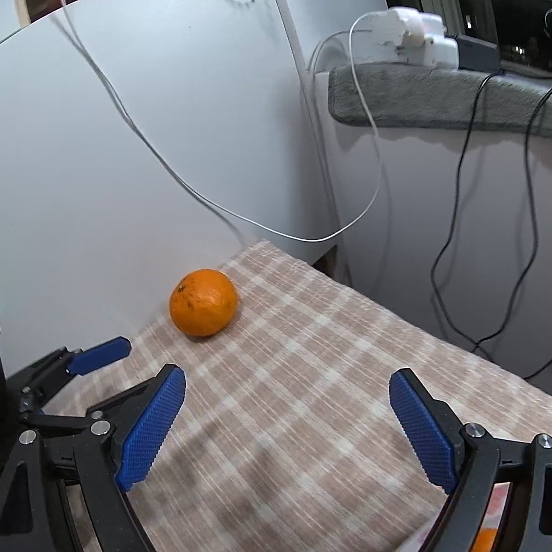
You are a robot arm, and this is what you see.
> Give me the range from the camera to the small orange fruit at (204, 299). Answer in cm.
25.7
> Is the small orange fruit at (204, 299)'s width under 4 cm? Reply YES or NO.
NO
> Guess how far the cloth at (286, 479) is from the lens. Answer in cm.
17.2
